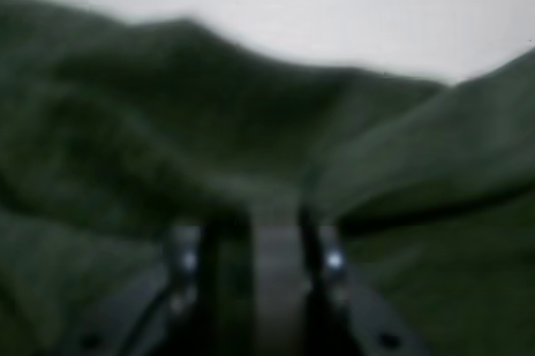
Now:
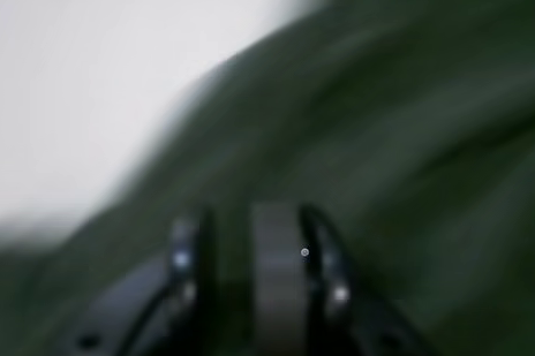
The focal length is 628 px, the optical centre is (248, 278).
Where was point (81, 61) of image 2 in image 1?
out of view
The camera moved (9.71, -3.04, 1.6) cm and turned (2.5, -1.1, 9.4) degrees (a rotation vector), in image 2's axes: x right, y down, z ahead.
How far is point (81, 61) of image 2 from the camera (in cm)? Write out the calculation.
Match in image 1: out of view, so can't triangulate
Depth by eye ≈ 14.7 cm
